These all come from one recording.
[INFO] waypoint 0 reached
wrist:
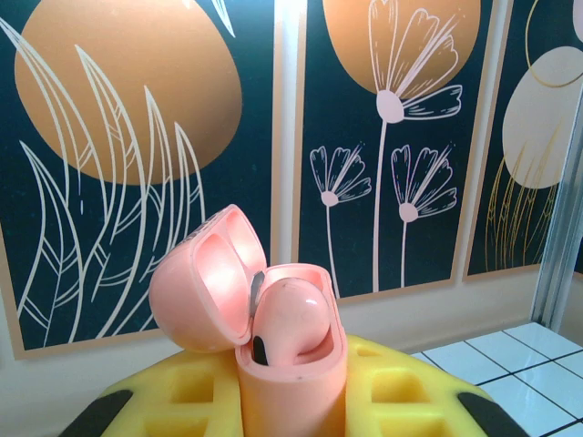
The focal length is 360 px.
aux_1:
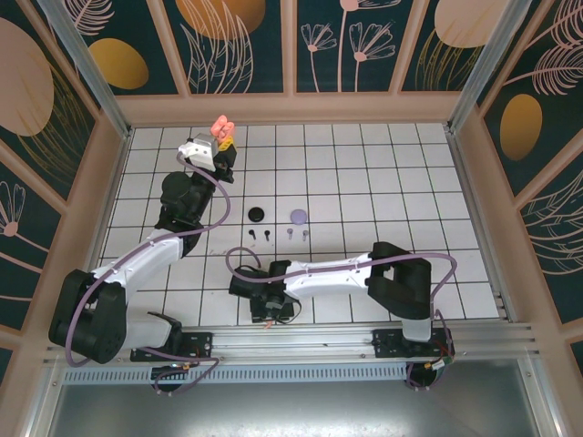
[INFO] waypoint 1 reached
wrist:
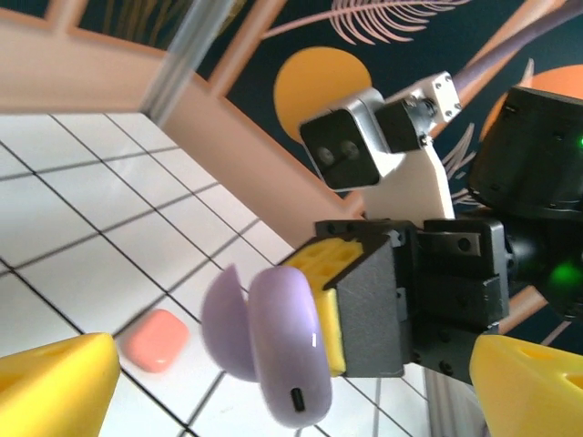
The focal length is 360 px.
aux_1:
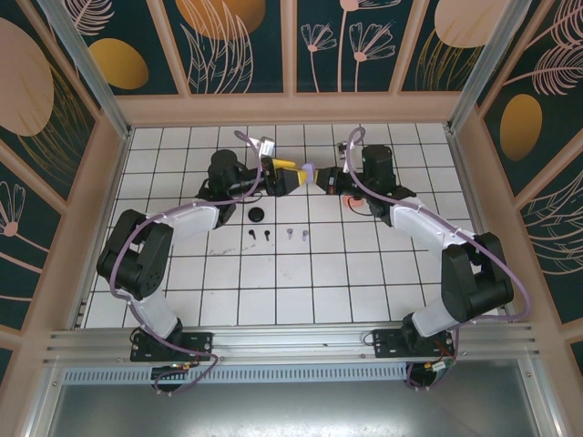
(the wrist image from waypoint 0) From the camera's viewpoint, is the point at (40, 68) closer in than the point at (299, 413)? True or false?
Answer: False
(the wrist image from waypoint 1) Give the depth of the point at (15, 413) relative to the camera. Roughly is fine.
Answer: 6 cm
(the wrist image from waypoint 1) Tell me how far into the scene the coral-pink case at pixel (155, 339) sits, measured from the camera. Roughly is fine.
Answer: 32 cm
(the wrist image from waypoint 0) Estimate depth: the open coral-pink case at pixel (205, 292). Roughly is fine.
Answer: 6 cm
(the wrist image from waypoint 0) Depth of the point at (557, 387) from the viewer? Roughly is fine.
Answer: 55 cm
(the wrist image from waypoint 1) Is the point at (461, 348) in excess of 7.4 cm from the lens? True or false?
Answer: True
